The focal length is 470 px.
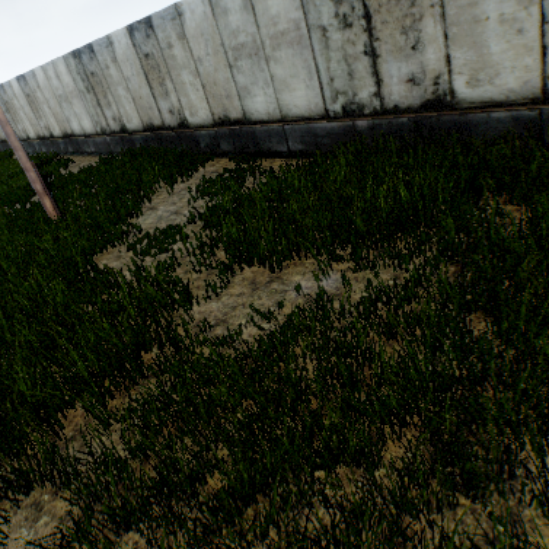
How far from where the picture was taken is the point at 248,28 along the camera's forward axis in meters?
9.15

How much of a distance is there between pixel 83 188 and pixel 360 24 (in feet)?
26.6

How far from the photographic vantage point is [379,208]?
670 centimetres

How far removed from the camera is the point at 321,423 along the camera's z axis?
3818 millimetres

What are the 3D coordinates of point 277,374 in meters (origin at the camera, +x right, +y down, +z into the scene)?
(0.01, 0.90, 4.34)

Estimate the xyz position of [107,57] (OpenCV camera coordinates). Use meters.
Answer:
(-5.10, -6.63, 13.31)

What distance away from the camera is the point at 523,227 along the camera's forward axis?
5.28m

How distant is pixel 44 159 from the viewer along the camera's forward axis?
64.3ft

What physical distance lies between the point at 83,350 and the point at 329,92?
6385 millimetres

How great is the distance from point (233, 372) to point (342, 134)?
597 cm

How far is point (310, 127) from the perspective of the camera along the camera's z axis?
9.48m

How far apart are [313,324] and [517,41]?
483 centimetres

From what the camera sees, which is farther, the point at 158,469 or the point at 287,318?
the point at 287,318

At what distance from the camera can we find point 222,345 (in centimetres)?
525

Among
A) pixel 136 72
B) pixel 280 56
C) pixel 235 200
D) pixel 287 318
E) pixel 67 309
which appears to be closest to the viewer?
pixel 287 318

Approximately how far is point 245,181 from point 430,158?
13.4 ft

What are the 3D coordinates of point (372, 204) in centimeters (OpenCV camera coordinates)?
(125, -94, 624)

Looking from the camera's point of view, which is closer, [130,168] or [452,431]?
[452,431]

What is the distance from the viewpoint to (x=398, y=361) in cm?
412

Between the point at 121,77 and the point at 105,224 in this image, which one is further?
the point at 121,77

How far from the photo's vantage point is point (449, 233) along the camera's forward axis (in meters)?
5.48

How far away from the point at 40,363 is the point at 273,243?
3.39m

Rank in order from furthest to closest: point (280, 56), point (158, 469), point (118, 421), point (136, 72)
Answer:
point (136, 72), point (280, 56), point (118, 421), point (158, 469)
